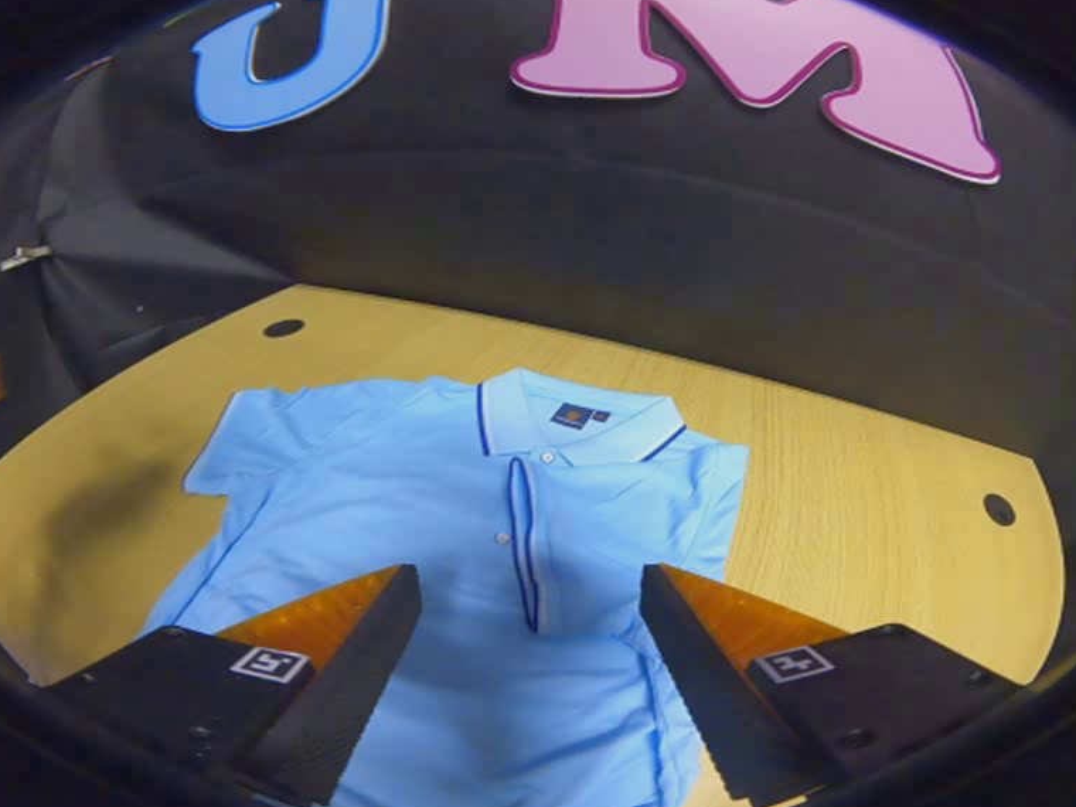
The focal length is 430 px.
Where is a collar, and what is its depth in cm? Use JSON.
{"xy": [644, 426], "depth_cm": 35.6}
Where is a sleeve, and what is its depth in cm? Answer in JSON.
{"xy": [279, 426], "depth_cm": 33.6}
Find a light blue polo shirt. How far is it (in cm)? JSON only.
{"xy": [531, 483], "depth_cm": 29.7}
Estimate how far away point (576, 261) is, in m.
0.406
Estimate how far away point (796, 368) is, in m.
0.392
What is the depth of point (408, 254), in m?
0.480
